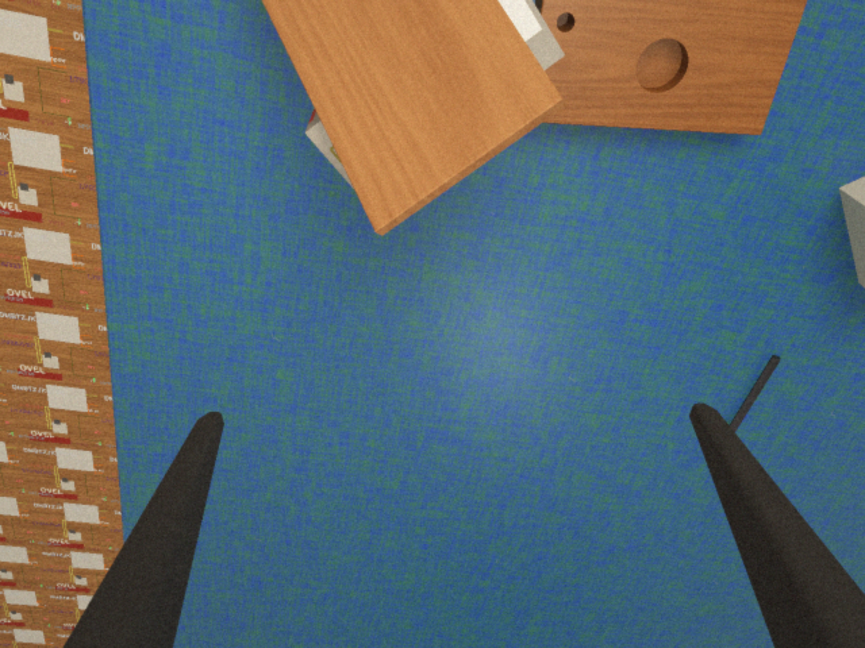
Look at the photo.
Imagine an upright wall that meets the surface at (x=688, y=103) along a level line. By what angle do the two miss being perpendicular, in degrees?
0°
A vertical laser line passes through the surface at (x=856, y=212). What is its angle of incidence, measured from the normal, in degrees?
90°
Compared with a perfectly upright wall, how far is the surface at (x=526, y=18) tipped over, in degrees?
90°
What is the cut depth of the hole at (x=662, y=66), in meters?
0.010 metres
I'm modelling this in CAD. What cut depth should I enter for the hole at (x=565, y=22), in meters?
0.016 metres
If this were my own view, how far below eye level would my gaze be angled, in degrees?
56°
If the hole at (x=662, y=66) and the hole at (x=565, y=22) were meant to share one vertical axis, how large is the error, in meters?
0.056 metres
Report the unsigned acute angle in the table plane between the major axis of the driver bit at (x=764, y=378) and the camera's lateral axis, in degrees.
78°
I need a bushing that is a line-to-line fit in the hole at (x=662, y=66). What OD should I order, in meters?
0.027 metres
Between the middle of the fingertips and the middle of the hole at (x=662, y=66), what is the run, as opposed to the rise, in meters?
0.126 metres
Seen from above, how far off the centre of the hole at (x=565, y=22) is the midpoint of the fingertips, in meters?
0.073 metres
